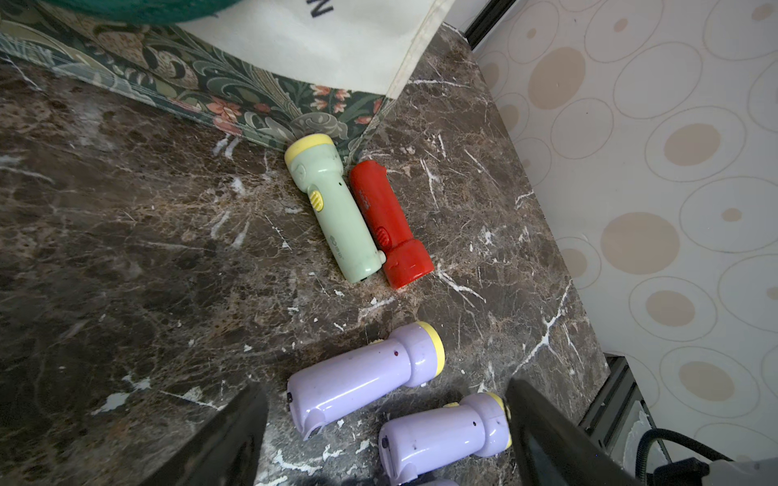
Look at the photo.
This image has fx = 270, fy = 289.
1. After turning the picture upside down, would the red flashlight at (409, 262) end up nearer the top edge than the pale green flashlight at (314, 164)?
[A] yes
[B] no
[A] yes
2. If the gripper swept sideways toward the pale green flashlight at (314, 164), which of its sides, right or left, would the gripper reach last, as seen from the camera?
[A] left
[B] right
[A] left
